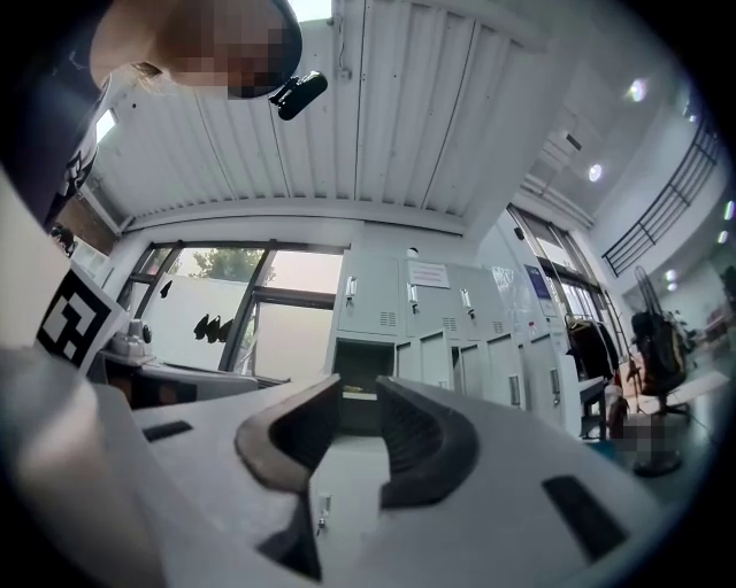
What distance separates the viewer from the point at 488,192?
1257 millimetres

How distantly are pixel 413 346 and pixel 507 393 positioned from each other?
0.368 m

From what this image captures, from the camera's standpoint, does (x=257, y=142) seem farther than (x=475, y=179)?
No

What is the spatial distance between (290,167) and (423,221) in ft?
4.708

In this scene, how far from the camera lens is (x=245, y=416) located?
0.047 meters

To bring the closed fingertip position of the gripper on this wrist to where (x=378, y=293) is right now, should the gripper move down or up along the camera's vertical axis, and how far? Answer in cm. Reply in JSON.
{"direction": "up", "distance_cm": 4.6}

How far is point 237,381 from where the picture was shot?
0.413ft

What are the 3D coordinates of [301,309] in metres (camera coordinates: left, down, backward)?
(0.545, 0.166, -1.580)

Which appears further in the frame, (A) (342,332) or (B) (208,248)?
(B) (208,248)

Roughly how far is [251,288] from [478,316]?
1.798 m

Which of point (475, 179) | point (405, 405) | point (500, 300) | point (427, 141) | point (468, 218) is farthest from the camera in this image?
point (468, 218)

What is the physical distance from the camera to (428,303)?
779mm

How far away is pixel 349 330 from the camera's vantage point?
0.697m

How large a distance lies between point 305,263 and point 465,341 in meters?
1.641

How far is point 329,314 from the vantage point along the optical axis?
1.570m

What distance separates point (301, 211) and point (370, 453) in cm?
195.2

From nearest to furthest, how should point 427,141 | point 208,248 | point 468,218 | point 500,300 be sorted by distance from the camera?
point 500,300 → point 427,141 → point 468,218 → point 208,248

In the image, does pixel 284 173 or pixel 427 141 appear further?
pixel 284 173

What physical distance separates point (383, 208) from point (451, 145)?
0.870 meters

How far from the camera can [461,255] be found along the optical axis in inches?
62.99

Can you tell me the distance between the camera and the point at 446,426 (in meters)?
0.052

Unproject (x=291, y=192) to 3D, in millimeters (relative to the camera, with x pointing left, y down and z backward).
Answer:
(725, -1061, -1630)

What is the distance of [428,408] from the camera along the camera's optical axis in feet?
0.221

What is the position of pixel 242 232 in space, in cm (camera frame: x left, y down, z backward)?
(140.4, -71.0, -178.3)

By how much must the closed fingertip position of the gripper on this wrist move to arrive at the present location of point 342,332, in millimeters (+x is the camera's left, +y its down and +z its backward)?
(65, 112, -583)

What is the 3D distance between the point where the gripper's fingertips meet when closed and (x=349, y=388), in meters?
0.758

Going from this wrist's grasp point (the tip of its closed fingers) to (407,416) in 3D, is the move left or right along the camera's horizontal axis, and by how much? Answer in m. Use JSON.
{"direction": "right", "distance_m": 0.032}
